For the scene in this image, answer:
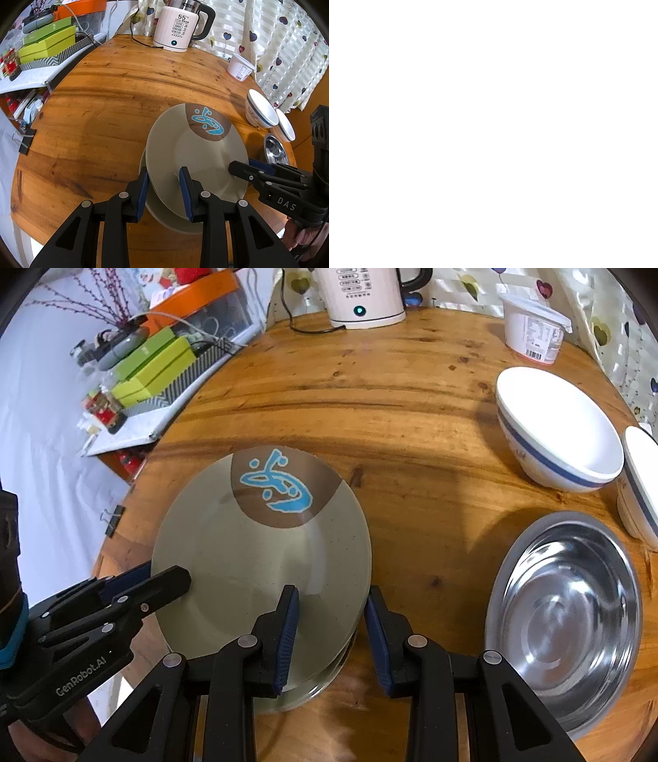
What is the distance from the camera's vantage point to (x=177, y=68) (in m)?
0.314

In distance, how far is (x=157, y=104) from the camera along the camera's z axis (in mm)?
222

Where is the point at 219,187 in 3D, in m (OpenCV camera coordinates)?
(0.072, 0.064, 0.143)

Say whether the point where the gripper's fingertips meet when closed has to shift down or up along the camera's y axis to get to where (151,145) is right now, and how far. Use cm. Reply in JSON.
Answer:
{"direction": "up", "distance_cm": 2.7}

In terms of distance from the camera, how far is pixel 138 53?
1.057 ft

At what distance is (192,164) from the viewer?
0.483 feet

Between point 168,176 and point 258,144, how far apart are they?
0.253 metres

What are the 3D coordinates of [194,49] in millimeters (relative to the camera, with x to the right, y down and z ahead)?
(147, -422, 482)

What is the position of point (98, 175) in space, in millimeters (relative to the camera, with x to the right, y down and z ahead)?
(-81, 47, 139)

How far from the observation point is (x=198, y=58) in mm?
408

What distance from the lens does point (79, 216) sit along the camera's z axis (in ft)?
0.169

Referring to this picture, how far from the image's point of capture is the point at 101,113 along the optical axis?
0.608 feet

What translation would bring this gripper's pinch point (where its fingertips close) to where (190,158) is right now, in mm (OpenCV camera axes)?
(33, -10, 19)

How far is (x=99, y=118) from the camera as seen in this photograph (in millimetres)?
180

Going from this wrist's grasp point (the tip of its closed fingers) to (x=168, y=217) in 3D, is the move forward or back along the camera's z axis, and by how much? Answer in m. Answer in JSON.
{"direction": "back", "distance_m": 0.027}

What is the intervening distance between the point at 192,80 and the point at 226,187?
0.863 feet

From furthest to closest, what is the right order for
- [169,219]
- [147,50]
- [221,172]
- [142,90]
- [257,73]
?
1. [257,73]
2. [147,50]
3. [142,90]
4. [221,172]
5. [169,219]

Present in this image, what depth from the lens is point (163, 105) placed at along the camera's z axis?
224mm

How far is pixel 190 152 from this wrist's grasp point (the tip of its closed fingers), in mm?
44

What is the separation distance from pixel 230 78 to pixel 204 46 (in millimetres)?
272

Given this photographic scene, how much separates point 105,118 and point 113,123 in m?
0.018

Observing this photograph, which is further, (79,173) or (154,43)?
(154,43)

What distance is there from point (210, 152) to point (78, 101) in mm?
237

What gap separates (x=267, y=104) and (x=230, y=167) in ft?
0.872

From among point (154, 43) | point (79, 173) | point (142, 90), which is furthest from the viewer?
point (154, 43)

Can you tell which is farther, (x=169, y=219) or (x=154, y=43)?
(x=154, y=43)
